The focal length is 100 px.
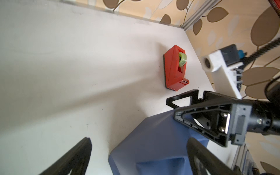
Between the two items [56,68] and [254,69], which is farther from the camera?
[254,69]

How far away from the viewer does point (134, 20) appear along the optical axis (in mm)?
403

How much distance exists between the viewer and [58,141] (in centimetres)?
17.6

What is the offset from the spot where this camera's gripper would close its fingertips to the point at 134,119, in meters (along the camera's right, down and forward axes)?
(-0.014, 0.031, 0.170)

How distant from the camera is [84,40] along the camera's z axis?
0.264 m

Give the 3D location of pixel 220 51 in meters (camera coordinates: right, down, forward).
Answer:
(0.137, -0.058, 0.166)

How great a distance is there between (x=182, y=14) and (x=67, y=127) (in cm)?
72.0

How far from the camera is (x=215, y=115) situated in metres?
0.156

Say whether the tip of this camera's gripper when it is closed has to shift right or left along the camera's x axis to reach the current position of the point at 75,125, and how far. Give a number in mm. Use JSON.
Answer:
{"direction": "left", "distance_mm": 128}

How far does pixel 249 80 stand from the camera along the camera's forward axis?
51.3 cm

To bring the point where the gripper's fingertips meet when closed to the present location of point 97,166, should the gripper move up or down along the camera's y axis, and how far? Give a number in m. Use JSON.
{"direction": "down", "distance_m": 0.095}

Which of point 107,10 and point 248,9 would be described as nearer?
point 107,10

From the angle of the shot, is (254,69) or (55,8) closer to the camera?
(55,8)

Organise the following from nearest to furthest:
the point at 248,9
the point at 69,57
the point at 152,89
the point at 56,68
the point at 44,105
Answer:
1. the point at 44,105
2. the point at 56,68
3. the point at 69,57
4. the point at 152,89
5. the point at 248,9

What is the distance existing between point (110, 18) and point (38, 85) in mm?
284

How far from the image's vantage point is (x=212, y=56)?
16.7 centimetres

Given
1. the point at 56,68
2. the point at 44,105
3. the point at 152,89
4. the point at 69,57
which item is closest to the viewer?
the point at 44,105

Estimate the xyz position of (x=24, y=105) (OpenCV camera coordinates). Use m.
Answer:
(-0.200, 0.030, 0.169)

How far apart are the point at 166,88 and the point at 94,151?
287 mm

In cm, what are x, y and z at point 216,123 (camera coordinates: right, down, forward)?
(12.2, 5.3, 15.3)

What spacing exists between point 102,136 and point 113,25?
322 millimetres

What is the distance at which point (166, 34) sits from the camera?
0.500m

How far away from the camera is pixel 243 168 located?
0.468m

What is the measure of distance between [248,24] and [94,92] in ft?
2.448

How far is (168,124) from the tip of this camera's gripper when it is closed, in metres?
0.084

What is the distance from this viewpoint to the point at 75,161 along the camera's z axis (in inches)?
2.86

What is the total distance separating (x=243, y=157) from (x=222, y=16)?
0.712 m
